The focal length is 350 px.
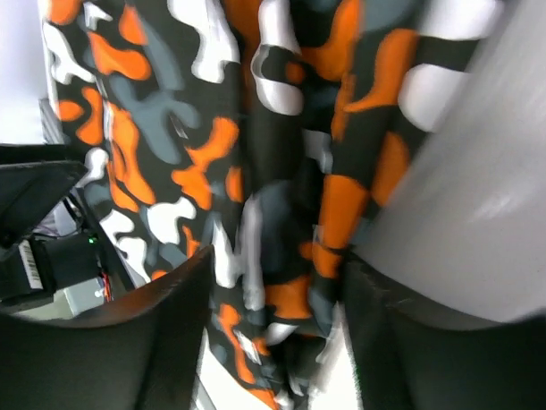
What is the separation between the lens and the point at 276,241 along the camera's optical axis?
13.3 cm

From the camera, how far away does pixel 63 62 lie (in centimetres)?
25.2

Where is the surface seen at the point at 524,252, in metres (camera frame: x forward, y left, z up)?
(0.101, -0.074, -0.014)

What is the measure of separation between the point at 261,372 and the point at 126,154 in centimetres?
16.0

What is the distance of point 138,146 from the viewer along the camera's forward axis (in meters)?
0.220

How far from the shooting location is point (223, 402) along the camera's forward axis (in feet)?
1.003

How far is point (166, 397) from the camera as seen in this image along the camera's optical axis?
85 millimetres

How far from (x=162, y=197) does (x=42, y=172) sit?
0.361 ft

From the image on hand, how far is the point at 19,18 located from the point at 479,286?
653 mm

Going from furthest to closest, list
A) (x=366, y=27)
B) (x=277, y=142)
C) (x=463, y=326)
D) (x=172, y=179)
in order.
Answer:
1. (x=172, y=179)
2. (x=277, y=142)
3. (x=366, y=27)
4. (x=463, y=326)

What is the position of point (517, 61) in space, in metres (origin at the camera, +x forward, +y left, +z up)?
(0.092, -0.065, 0.038)

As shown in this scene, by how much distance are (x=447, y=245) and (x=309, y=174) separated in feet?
0.174

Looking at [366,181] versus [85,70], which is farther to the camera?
[85,70]

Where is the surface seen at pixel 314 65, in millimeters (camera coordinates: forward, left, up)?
(116, -14, 46)

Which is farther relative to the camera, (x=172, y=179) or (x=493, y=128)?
(x=172, y=179)

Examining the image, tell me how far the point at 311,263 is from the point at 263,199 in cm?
3.1

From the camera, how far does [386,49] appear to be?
0.088m

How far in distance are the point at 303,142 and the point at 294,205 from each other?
0.88 inches

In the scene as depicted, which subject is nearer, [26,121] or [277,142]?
[277,142]

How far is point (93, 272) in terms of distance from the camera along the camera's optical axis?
43.8 cm

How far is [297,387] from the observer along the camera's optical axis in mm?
178

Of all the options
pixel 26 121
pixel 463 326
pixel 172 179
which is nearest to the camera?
pixel 463 326

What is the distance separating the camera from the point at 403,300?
86 mm
